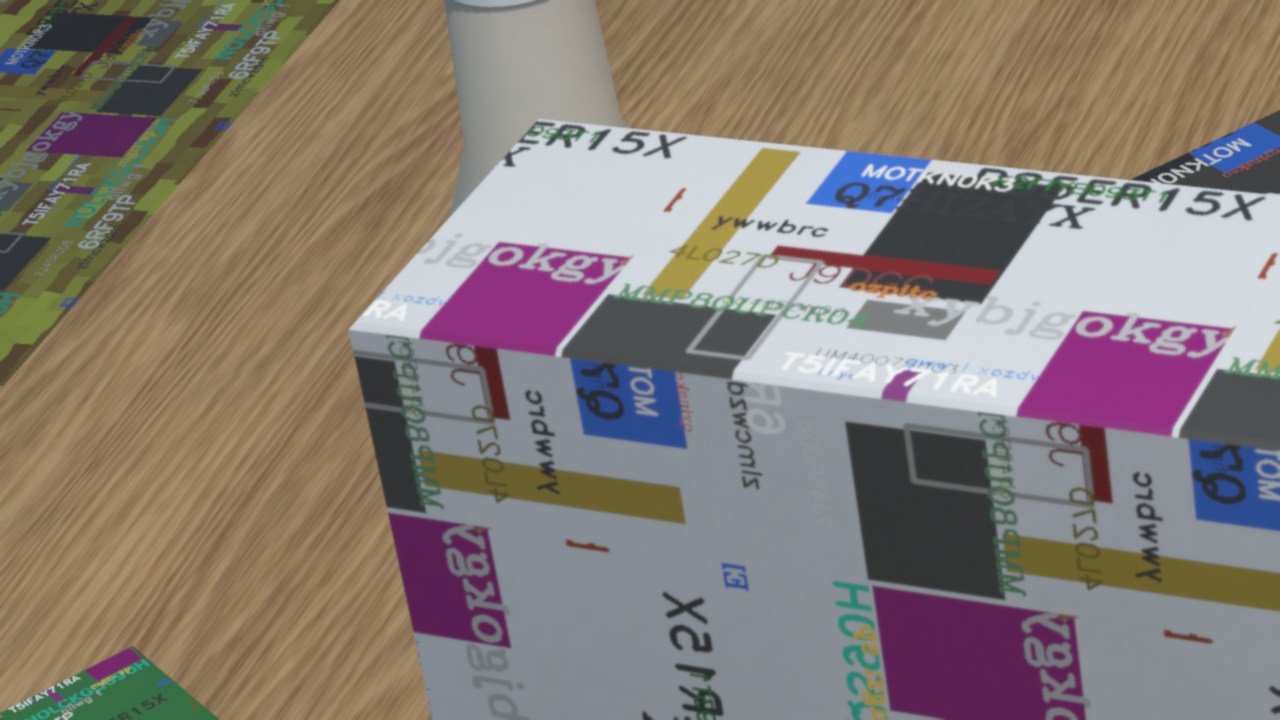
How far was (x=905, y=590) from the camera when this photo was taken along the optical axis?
0.56 m

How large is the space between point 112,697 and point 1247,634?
0.51 metres

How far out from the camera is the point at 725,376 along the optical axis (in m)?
0.56

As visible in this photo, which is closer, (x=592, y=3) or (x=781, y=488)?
(x=781, y=488)

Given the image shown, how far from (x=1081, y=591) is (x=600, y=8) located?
0.77 meters

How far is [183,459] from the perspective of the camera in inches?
44.05

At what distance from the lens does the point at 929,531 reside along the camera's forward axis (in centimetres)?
55.4

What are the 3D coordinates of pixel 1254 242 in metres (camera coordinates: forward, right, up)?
(0.562, 0.080, 0.015)

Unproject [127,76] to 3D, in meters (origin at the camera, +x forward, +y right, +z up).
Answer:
(3.018, -0.357, 0.198)

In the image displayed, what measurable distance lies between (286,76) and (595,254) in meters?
0.72

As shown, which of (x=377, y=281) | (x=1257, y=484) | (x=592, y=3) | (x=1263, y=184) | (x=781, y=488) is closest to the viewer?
(x=1257, y=484)

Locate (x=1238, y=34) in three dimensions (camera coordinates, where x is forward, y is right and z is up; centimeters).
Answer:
(122.9, 17.0, 9.2)

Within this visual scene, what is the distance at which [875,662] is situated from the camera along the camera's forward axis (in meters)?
0.57

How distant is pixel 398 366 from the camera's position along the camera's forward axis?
57.9 centimetres

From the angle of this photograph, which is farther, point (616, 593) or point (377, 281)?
point (377, 281)

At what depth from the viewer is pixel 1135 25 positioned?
1.24m

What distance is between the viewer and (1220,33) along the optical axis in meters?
1.23

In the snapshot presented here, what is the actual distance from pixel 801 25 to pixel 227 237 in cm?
18.4

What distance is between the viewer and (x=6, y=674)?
1.05 meters

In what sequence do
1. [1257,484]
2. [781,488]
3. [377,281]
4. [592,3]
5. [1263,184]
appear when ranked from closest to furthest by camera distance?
[1257,484] → [781,488] → [592,3] → [1263,184] → [377,281]

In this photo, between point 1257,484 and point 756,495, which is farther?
point 756,495

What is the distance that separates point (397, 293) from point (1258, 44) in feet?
2.22
